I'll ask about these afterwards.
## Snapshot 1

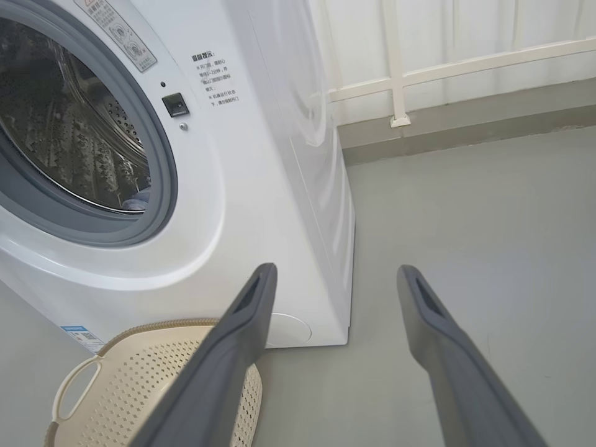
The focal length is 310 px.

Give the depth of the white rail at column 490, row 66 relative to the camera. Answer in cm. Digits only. 92.3
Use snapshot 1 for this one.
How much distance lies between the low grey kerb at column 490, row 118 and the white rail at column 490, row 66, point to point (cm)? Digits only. 17.0
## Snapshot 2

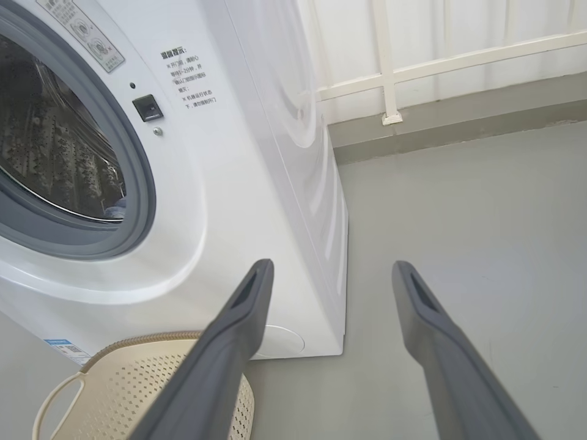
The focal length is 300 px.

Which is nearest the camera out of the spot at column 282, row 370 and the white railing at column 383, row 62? spot at column 282, row 370
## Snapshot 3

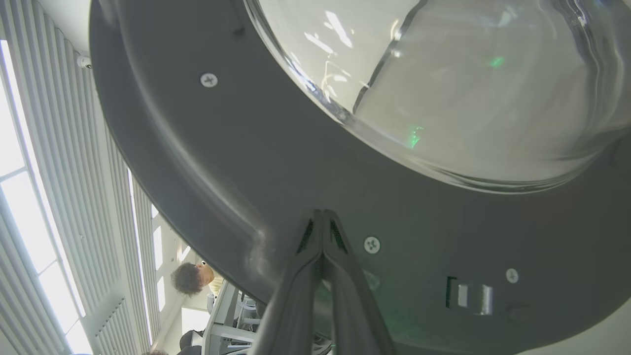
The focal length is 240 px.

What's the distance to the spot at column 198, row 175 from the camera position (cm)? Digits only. 9.6
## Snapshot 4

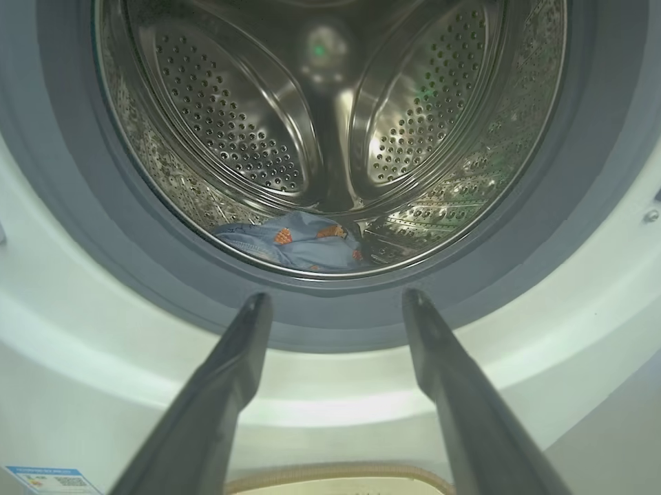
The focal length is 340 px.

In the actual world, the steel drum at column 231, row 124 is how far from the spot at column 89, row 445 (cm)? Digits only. 38.0
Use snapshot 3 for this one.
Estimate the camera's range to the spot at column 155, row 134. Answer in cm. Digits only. 9.5
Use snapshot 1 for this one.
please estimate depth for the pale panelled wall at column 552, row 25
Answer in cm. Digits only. 83.1
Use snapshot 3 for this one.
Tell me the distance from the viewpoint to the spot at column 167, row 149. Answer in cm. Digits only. 9.5
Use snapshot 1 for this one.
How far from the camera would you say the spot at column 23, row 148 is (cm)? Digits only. 49.6
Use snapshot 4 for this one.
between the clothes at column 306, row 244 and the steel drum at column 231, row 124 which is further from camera steel drum
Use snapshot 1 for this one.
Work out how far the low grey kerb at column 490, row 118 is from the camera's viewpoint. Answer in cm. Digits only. 93.0
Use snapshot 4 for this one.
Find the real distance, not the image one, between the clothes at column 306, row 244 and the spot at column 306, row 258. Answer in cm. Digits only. 2.0
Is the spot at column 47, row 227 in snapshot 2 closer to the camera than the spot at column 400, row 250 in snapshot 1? Yep.
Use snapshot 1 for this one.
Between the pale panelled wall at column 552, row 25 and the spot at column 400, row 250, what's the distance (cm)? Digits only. 85.9
